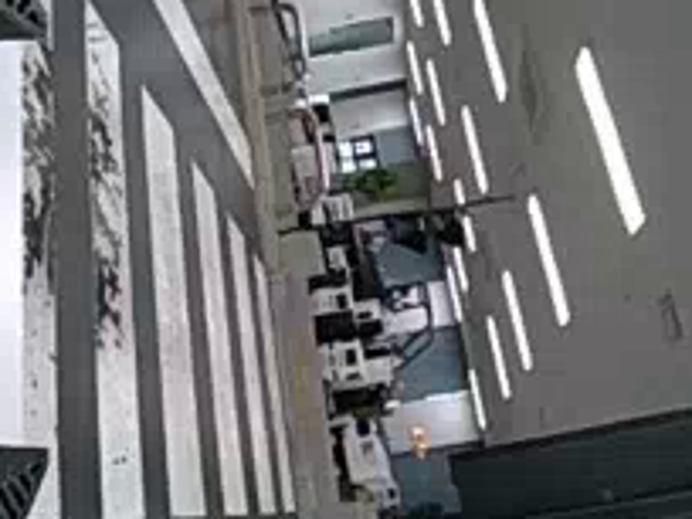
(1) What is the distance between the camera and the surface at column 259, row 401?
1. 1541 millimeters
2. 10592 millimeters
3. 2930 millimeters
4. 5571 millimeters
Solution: 4.
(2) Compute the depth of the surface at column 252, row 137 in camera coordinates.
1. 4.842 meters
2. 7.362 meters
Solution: 2.
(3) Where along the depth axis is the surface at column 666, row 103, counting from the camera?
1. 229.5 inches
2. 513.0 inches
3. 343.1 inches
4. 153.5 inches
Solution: 4.
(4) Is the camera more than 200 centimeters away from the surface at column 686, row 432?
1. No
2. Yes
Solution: 1.
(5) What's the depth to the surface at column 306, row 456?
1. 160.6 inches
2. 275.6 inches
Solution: 2.
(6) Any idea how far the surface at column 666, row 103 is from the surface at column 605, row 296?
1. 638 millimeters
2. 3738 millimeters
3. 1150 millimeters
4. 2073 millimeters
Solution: 4.
